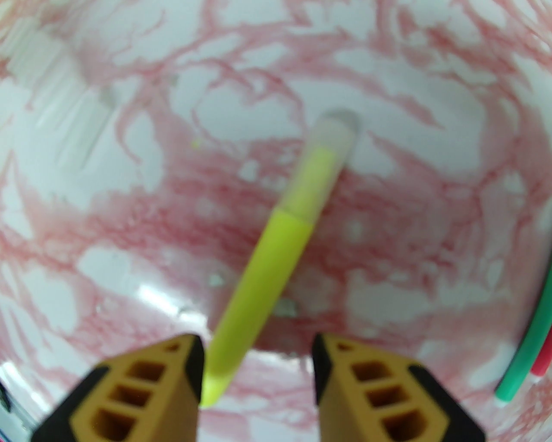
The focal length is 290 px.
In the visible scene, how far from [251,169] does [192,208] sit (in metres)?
0.028

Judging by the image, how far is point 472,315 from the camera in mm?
94

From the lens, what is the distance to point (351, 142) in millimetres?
102

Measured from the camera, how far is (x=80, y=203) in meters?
0.124

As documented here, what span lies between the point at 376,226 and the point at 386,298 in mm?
29

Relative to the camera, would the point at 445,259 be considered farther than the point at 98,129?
No

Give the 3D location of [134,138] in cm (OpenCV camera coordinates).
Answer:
(-5.5, -3.1, 11.7)

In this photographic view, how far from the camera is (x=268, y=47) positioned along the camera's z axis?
10.6cm

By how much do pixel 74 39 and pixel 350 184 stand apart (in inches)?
7.06

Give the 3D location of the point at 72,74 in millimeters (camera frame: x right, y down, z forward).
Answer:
(-107, -77, 124)

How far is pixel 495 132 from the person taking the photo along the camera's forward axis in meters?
0.090

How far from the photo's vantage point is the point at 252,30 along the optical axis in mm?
107

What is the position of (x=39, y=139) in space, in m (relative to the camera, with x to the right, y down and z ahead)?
(-0.132, -0.042, 0.129)

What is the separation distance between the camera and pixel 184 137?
11.3 centimetres

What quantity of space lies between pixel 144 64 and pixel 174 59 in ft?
0.054

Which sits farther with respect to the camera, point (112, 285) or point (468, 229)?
point (112, 285)

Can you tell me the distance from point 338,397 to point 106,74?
16.5 cm

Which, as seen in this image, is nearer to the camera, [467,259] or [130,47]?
[467,259]

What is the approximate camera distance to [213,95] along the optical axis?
110 mm

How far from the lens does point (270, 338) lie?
110mm

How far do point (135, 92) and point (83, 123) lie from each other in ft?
0.114
